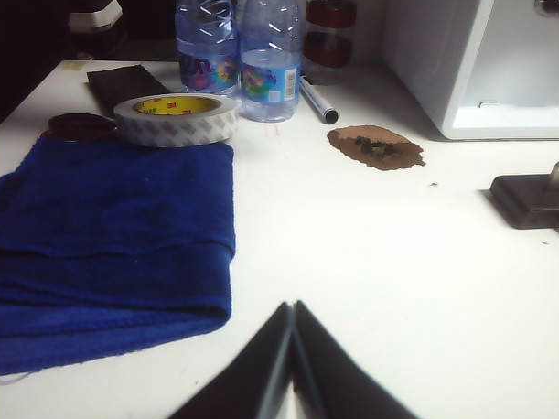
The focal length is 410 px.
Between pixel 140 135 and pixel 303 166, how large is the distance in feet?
0.48

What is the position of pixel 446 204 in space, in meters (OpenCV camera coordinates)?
(0.142, -0.004, 0.350)

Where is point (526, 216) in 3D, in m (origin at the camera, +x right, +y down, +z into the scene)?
(0.189, 0.005, 0.314)

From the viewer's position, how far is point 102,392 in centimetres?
22.4

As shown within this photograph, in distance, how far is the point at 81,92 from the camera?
49.1 centimetres

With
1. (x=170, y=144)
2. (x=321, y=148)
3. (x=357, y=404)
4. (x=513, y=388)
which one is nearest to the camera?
(x=357, y=404)

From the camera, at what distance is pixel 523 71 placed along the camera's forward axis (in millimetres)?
436

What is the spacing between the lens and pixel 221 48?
44.0 cm

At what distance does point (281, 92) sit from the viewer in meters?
0.44

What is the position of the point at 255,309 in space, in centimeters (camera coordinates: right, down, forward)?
(-1.5, 6.4, 26.5)

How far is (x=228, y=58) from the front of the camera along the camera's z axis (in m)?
0.45

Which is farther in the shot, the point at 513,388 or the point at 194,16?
the point at 194,16

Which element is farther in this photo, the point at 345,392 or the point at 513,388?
the point at 513,388

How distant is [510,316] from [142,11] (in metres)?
3.36

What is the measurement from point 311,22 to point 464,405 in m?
0.46

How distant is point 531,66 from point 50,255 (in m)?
0.47

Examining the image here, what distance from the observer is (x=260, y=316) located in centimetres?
26.1

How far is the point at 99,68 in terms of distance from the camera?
0.55 metres

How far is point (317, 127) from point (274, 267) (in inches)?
8.49

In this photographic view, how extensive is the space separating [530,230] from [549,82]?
0.724 ft

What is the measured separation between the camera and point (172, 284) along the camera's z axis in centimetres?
25.5

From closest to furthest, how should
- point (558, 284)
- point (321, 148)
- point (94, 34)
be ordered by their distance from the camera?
point (558, 284)
point (321, 148)
point (94, 34)

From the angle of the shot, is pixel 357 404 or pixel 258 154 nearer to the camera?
pixel 357 404
